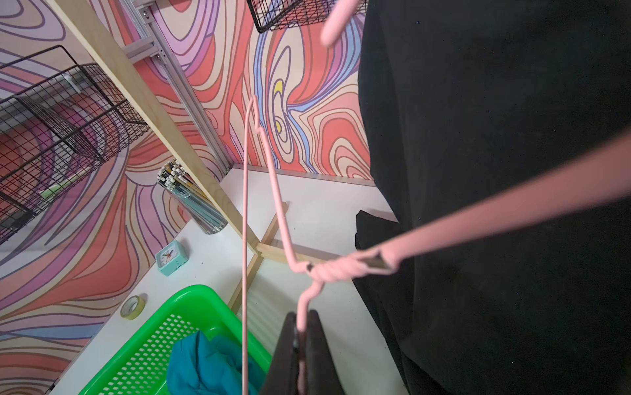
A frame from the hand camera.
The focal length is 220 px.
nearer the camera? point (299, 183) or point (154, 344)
point (154, 344)
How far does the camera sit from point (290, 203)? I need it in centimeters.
59.9
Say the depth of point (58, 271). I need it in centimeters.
47.2
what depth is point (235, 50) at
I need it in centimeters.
51.0
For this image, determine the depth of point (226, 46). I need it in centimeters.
51.1
